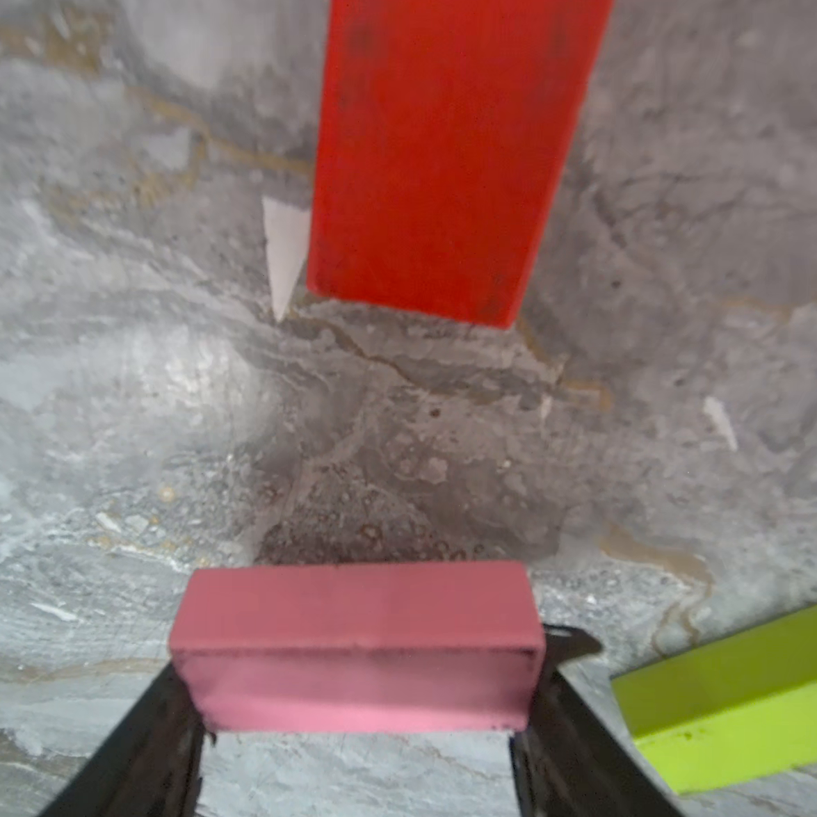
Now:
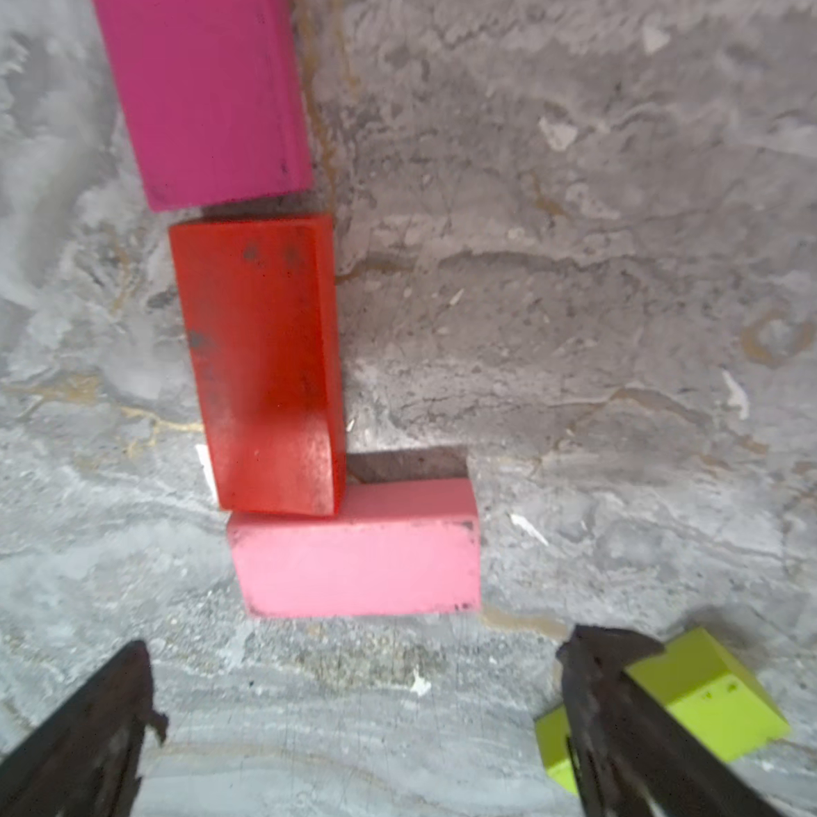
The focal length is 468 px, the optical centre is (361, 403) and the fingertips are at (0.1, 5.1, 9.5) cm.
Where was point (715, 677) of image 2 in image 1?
out of view
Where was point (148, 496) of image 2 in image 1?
[163, 280]
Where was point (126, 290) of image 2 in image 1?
out of view
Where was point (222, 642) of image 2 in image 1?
[231, 531]
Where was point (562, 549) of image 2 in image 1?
[752, 460]
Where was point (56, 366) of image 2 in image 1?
out of view
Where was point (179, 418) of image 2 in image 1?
[245, 137]
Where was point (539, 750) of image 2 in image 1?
[619, 711]
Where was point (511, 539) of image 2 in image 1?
[690, 435]
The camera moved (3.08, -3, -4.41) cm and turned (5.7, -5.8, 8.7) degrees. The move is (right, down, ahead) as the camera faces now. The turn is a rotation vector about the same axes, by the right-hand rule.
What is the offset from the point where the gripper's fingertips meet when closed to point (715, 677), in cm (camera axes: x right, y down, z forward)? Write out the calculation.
In image 1: out of view, so can't triangulate
Estimated depth ≈ 12.1 cm
Right of the camera ≈ 9.2 cm
Down from the camera ≈ 6.6 cm
Offset = (right, down, depth) − fingertips = (9.2, 6.6, 12.1) − (0.1, 5.1, 9.5) = (9.1, 1.5, 2.6) cm
Would closing now pinch that exact spot? no
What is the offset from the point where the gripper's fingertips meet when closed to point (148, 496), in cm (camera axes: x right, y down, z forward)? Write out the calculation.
In image 1: (163, 280)
Lens distortion: small, but non-square pixels can throw off triangulation
Estimated depth ≈ 12.6 cm
Right of the camera ≈ -5.7 cm
Down from the camera ≈ 2.3 cm
Offset = (right, down, depth) − fingertips = (-5.7, 2.3, 12.6) − (0.1, 5.1, 9.5) = (-5.8, -2.8, 3.1) cm
Would closing now pinch that exact spot? no
